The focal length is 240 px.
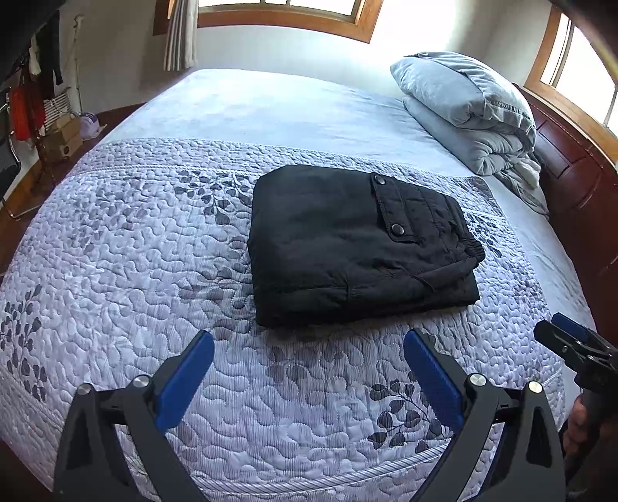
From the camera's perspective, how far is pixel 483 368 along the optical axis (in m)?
0.25

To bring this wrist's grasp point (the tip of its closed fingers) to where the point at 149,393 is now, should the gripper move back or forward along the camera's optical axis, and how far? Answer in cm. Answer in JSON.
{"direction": "back", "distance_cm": 7.1}

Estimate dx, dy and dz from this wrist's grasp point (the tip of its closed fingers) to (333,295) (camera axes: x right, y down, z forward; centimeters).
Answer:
(2.1, -0.7, 7.0)

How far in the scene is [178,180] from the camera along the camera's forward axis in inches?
13.21

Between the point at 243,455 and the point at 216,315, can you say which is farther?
the point at 216,315

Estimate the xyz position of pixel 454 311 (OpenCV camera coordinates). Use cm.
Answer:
(20.7, 6.9, 28.8)

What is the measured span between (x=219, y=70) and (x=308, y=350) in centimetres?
130.0

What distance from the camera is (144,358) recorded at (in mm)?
176

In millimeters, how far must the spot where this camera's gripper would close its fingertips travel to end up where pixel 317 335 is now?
111

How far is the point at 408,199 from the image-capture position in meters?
0.28

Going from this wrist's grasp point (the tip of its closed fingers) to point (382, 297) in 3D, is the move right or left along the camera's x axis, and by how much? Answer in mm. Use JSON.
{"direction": "right", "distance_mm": 69}

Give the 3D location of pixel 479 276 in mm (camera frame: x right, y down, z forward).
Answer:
(318, 26, 360)

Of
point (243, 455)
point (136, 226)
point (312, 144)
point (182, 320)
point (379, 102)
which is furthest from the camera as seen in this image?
point (379, 102)

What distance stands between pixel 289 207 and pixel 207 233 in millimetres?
120

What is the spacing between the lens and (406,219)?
0.26 meters

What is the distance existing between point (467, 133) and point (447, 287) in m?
0.82

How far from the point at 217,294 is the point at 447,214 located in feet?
1.02

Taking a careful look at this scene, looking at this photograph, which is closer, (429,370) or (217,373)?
(429,370)

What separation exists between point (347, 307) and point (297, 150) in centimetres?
40.8

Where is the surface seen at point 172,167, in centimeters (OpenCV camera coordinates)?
(-24.7, -17.1, 35.3)

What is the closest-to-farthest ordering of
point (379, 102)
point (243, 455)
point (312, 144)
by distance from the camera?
point (243, 455)
point (312, 144)
point (379, 102)

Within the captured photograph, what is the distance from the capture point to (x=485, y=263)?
390 mm

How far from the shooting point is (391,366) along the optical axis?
227 mm

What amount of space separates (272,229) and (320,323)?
108 millimetres

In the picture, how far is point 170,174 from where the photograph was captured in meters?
0.34

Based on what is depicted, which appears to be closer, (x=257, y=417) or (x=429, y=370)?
(x=429, y=370)

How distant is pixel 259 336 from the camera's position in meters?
0.22
